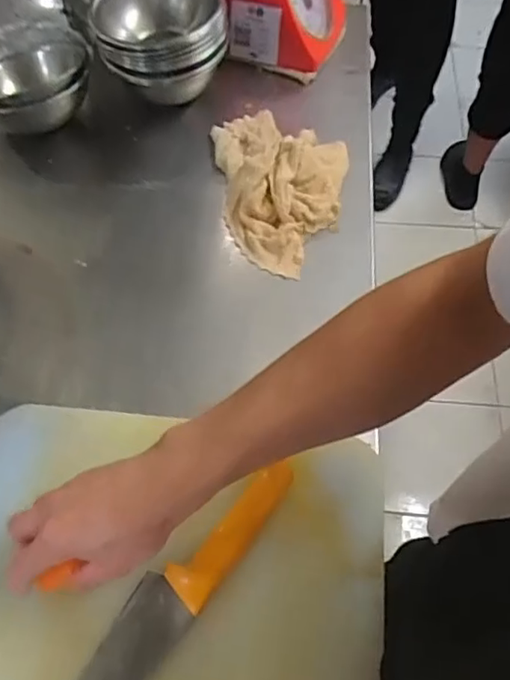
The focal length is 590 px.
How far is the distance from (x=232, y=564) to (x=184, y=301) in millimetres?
318

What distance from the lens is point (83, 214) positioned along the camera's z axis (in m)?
0.70

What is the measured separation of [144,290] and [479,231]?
1460 millimetres

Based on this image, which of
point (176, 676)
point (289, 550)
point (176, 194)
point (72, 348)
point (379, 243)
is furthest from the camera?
point (379, 243)

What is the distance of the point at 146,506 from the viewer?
37.3 cm

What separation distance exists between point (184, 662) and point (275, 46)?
744 mm

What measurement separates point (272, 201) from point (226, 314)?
0.14m

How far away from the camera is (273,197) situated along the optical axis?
676mm

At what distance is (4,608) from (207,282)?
37.8 cm

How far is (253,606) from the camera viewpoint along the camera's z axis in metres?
0.41

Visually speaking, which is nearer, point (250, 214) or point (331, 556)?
point (331, 556)

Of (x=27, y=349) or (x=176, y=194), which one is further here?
(x=176, y=194)

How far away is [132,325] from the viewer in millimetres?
649

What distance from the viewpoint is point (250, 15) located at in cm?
78.5

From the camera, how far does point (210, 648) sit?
39.4cm

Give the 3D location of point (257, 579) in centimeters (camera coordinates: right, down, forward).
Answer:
(0.2, 17.6, 41.8)

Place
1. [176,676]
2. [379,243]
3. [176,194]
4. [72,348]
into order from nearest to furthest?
[176,676] → [72,348] → [176,194] → [379,243]

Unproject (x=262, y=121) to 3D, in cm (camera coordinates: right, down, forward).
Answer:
(0.8, -27.1, 76.9)

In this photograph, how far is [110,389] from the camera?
64.2 centimetres

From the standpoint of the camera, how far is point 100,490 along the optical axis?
1.256ft

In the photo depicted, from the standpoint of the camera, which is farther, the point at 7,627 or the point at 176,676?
the point at 7,627

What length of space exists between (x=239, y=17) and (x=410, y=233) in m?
1.18

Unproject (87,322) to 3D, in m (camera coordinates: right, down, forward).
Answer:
(-0.185, -0.018, 0.644)
